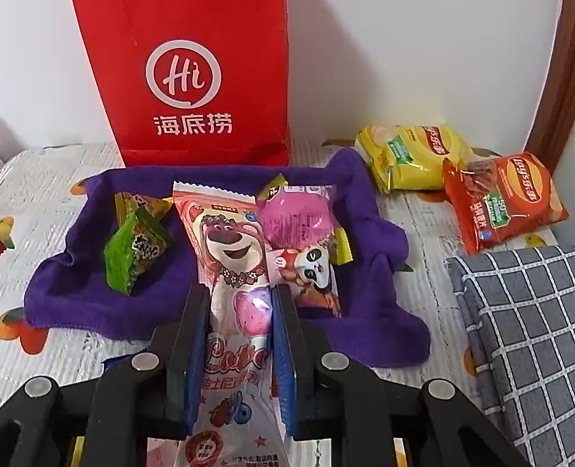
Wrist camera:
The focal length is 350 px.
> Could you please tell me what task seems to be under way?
Moving snack packets with a gripper.
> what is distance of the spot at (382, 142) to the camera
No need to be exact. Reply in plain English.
The spot at (382, 142) sits about 43 cm away.
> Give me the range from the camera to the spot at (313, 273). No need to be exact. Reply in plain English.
About 29 cm.
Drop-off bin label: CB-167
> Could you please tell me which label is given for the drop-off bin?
The drop-off bin label is CB-167.
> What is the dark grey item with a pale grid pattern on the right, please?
It is a piece of checked cloth.
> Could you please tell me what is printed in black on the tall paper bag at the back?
The print is white, not black.
